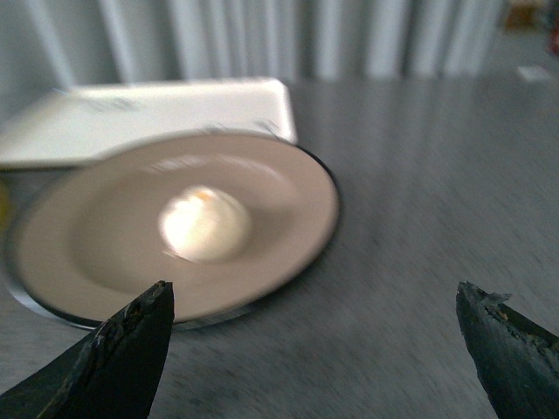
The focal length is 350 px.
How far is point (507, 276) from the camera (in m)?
0.246
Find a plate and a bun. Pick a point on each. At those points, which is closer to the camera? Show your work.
Plate: pixel (279, 193), depth ~ 27.4 cm
Bun: pixel (205, 225), depth ~ 21.6 cm
Depths: 21.6 < 27.4
Closer to the camera: bun
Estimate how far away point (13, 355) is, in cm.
20.5
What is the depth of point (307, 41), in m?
0.635
